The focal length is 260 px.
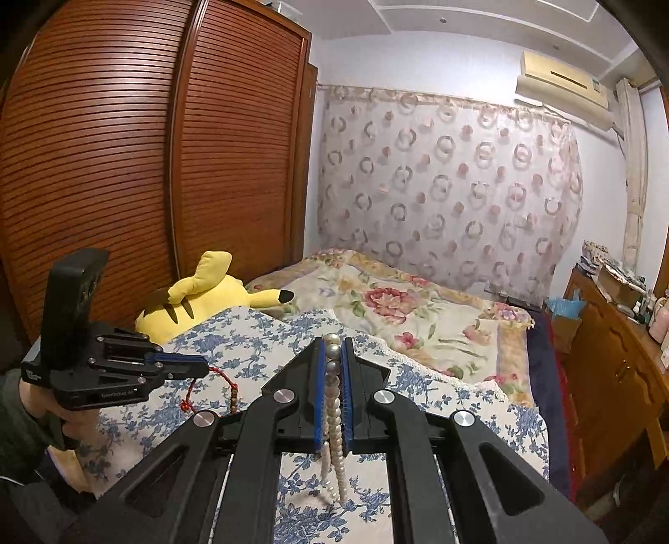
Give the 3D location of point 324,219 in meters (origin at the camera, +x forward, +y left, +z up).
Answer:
(2.415, 0.081, 0.604)

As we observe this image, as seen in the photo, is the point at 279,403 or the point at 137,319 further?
the point at 137,319

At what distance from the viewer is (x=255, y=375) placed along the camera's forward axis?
1.267 ft

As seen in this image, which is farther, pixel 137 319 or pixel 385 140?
pixel 385 140

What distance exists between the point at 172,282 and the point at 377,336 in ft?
2.777

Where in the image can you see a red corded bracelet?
(228,387)

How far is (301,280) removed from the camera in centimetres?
125.1

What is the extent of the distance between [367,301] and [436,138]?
1475mm

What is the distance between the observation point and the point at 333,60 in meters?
1.783

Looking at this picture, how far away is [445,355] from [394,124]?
1.835m

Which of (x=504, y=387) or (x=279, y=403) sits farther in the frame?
(x=504, y=387)

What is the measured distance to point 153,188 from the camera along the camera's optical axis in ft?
2.345

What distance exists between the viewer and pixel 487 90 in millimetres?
1329

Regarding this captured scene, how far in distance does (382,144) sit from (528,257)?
150.8 centimetres

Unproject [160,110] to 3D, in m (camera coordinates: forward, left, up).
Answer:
(0.604, 0.610, 0.607)

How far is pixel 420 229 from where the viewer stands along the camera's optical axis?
2.021 m

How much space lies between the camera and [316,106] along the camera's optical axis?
2.014m

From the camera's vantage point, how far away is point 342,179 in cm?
218.8
